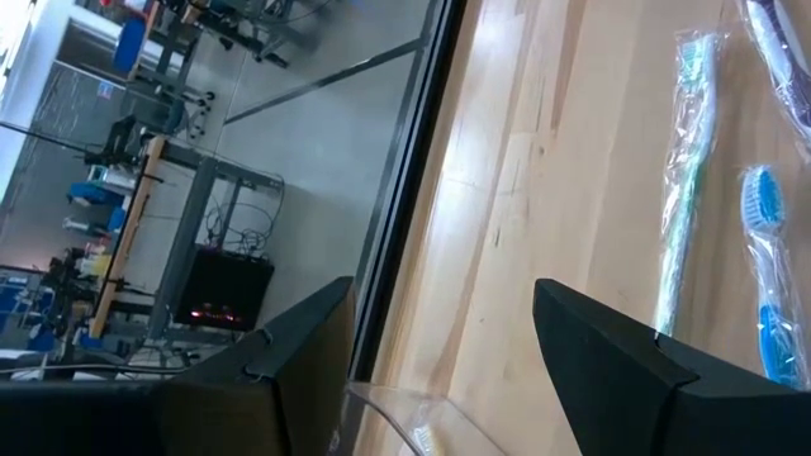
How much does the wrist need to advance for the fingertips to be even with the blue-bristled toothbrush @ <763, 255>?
approx. 0.084 m
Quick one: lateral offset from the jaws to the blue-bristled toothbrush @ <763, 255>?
0.161 m right
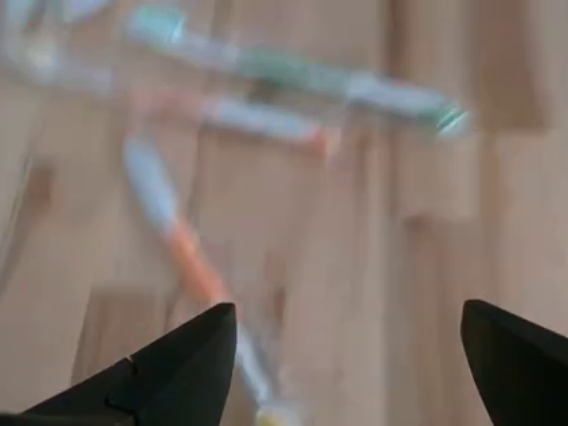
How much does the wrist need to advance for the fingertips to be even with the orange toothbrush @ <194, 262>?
approx. 0.086 m
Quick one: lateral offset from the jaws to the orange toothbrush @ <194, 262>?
0.066 m left
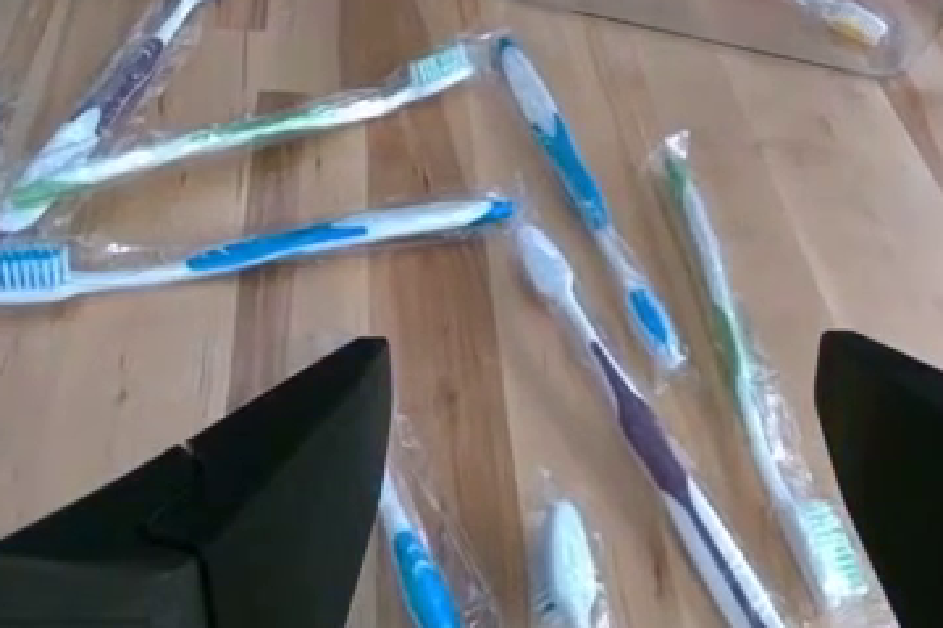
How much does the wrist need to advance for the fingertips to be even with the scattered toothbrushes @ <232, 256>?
approx. 0.174 m
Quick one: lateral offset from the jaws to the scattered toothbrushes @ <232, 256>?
0.117 m left
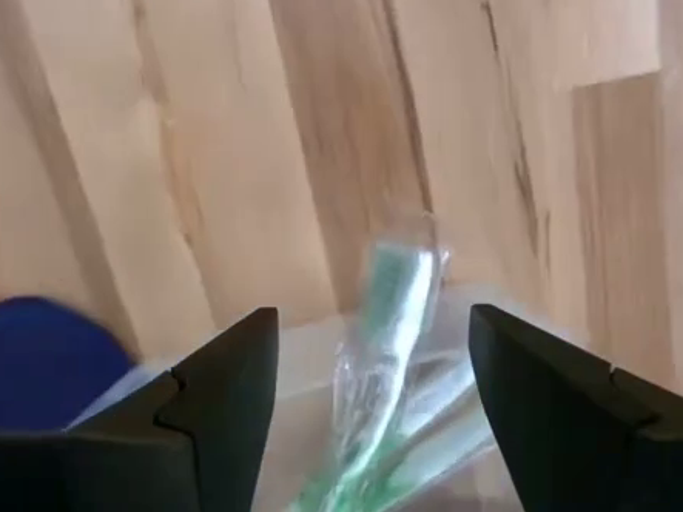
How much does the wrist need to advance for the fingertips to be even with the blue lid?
approx. 0.082 m
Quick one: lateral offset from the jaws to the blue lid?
0.153 m left
